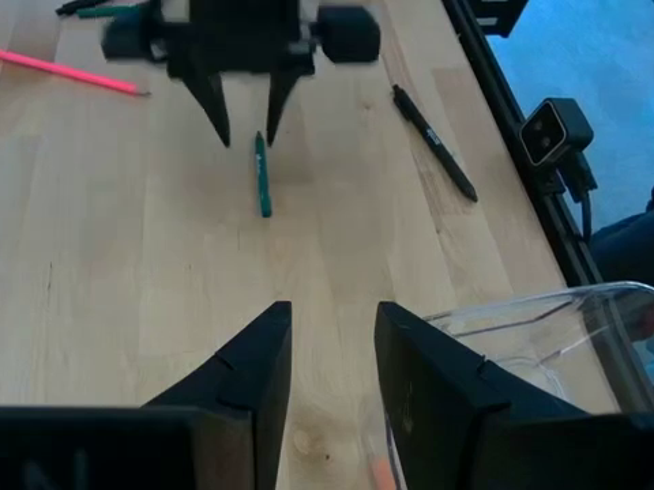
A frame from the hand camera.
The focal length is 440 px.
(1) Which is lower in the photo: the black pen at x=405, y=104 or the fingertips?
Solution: the fingertips
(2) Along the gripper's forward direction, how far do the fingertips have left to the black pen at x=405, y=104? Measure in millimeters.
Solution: 353 millimeters
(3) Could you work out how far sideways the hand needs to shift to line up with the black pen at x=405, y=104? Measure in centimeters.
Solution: 9.5 centimeters right
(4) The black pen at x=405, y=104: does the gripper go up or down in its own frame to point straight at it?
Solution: up
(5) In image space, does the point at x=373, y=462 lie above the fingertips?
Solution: no
